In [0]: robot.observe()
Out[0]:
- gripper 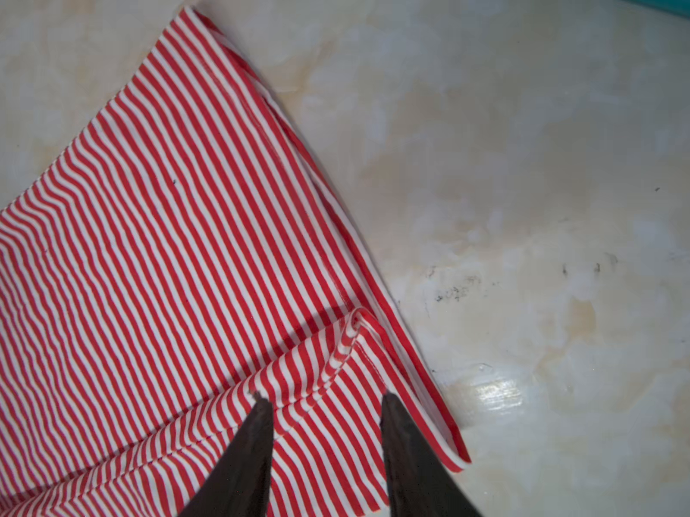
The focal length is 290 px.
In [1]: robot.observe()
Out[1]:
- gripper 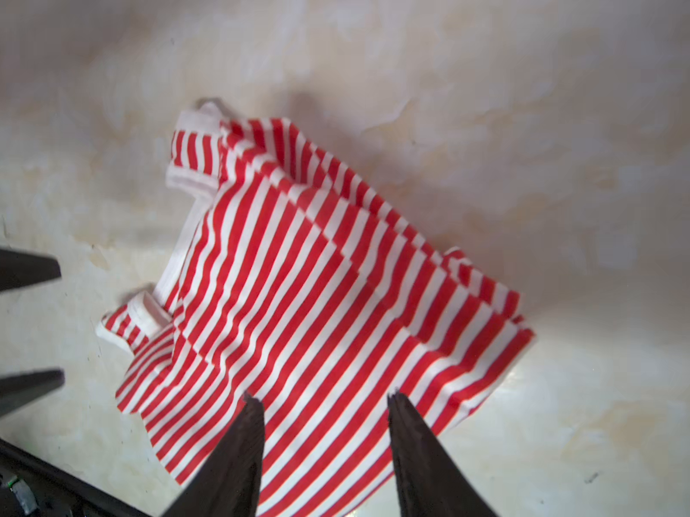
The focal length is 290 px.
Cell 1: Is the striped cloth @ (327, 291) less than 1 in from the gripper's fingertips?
No.
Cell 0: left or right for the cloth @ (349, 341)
right
